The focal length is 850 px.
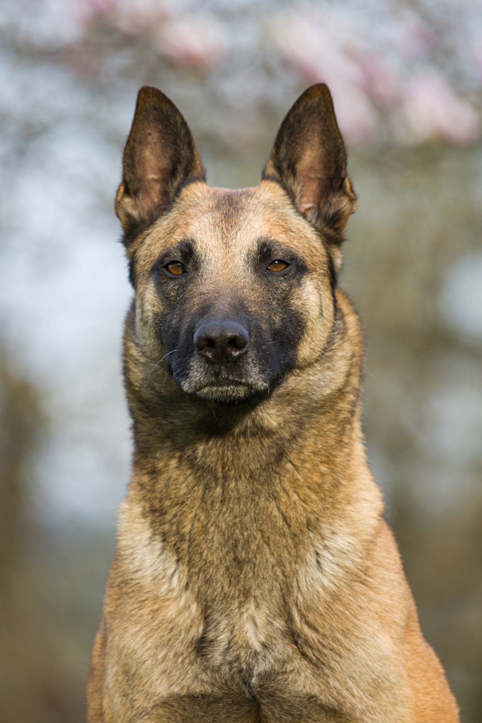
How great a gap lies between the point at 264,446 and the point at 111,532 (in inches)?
384

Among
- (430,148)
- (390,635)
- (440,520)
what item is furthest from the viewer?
(440,520)

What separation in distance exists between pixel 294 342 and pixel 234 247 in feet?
1.82

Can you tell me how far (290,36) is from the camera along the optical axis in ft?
26.2

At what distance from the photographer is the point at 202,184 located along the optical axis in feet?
15.3

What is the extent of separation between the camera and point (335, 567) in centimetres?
365

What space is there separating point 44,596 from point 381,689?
381 inches

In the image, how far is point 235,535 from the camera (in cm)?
373

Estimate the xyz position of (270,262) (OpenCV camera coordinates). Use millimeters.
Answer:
(142, -481, 4141)

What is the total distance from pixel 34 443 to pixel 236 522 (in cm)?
768

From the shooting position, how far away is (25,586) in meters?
11.1

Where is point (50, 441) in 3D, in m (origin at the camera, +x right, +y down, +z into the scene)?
(-2.55, 1.08, 11.44)

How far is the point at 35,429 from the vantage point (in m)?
11.0

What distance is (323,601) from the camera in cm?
356

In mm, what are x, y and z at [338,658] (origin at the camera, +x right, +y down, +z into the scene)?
(393, 1200, 3449)

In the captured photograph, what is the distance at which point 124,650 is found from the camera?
141 inches

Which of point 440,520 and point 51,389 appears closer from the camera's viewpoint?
point 51,389

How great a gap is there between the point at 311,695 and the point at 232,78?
6.87m

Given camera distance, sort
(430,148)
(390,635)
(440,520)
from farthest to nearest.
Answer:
(440,520)
(430,148)
(390,635)

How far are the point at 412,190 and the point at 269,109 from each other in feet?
18.4

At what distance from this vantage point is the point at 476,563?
14242mm

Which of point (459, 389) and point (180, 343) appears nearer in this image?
point (180, 343)

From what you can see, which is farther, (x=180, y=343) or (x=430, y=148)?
(x=430, y=148)
